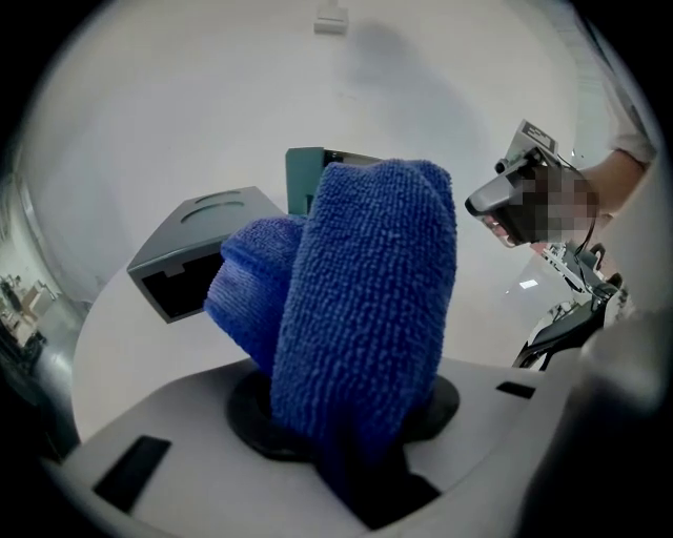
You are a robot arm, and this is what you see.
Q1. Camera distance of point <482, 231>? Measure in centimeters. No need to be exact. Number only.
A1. 42

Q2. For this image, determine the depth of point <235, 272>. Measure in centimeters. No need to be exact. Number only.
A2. 7

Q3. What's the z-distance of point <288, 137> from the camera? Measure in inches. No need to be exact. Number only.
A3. 14

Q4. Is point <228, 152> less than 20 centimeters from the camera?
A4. No

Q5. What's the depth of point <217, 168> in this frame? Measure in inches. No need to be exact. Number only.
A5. 15

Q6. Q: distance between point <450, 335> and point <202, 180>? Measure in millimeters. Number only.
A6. 993

